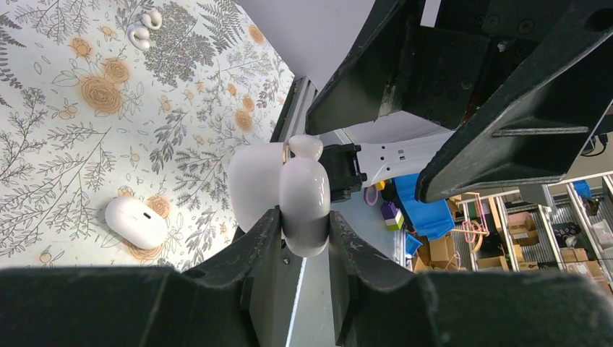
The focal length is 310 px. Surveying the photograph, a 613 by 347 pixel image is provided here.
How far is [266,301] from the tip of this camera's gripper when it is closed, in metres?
0.060

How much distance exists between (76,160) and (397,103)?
1.028 feet

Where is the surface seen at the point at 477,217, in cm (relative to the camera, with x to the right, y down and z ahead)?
(212.2, 51.5, 386.7)

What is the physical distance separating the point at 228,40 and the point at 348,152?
0.983 feet

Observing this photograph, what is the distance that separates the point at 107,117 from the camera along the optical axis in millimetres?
345

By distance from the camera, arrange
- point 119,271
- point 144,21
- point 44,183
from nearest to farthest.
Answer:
point 119,271 → point 44,183 → point 144,21

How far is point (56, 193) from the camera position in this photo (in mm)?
289

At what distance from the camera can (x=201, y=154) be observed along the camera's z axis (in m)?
0.438

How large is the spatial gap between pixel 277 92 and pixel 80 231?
1.433 feet

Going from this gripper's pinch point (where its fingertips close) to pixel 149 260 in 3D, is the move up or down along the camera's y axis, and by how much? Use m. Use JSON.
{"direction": "down", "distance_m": 0.074}

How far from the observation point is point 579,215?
3.398m

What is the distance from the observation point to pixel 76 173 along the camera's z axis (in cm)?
30.7

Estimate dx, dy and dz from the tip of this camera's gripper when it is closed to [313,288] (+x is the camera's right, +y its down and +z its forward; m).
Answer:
(0.012, 0.181, 0.406)

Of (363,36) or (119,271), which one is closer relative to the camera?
(119,271)

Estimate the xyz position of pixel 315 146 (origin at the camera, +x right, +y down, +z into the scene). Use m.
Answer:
(0.004, -0.015, 0.150)

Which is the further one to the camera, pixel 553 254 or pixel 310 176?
pixel 553 254

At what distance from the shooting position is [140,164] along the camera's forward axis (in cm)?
36.3

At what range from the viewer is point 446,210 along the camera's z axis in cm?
89.3

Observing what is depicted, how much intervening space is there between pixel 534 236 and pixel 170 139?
425.0 cm

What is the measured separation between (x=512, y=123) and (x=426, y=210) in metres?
0.850

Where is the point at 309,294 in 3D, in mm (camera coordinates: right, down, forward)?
(2, 205, 541)

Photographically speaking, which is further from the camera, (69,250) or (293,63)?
(293,63)

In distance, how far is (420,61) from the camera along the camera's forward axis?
180mm

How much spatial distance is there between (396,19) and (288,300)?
1.456 feet

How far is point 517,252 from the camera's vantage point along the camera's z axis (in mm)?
3508

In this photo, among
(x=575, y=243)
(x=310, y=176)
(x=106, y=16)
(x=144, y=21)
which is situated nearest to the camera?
(x=310, y=176)

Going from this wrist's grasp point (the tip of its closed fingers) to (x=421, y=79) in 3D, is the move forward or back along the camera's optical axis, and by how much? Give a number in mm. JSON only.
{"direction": "forward", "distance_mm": 33}
